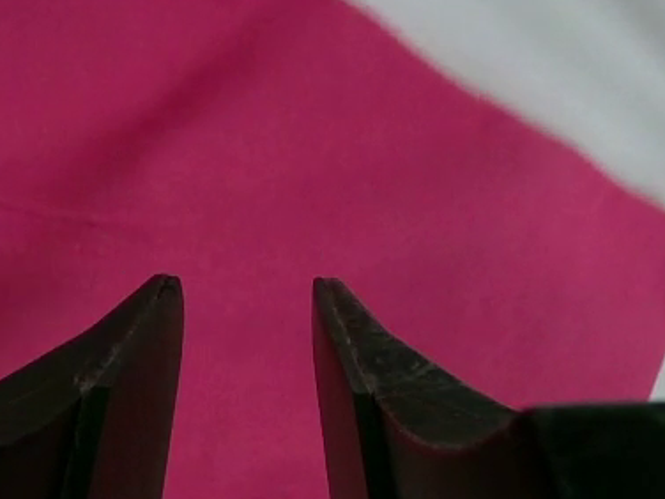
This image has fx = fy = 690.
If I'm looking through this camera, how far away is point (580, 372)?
~44.0 cm.
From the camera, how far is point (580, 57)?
~39.9 cm.
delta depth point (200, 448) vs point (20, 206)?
~5.9 cm.
